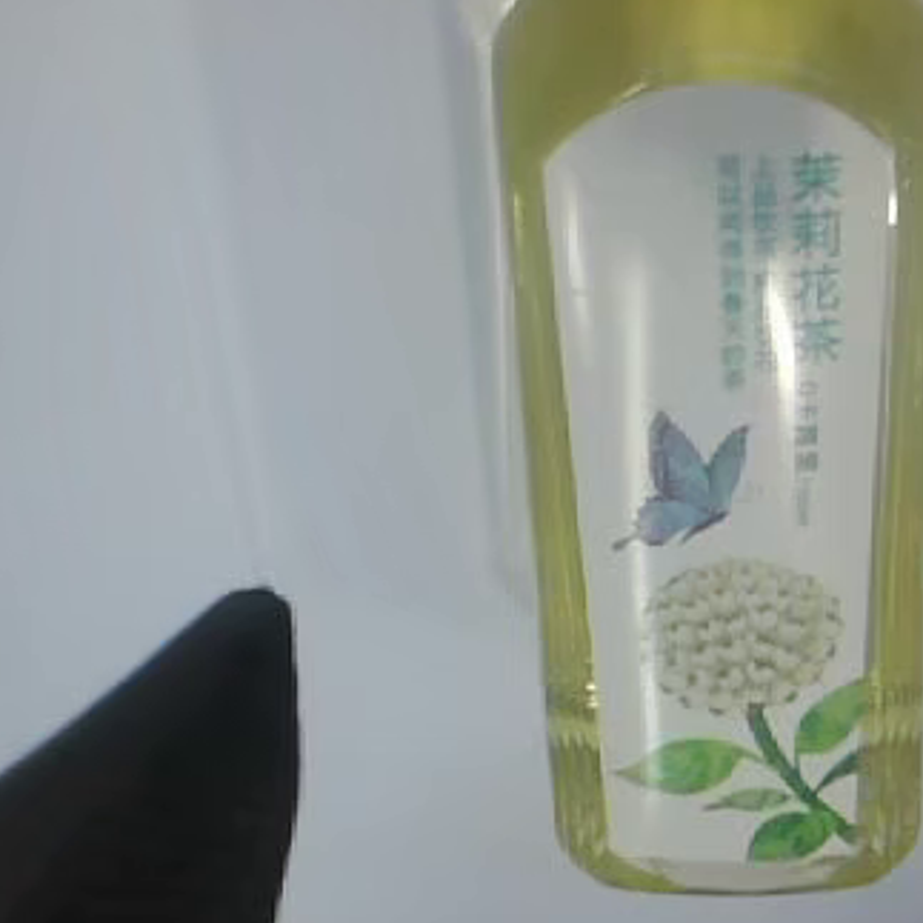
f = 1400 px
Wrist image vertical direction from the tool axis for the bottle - Up
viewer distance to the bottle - 0.17 meters
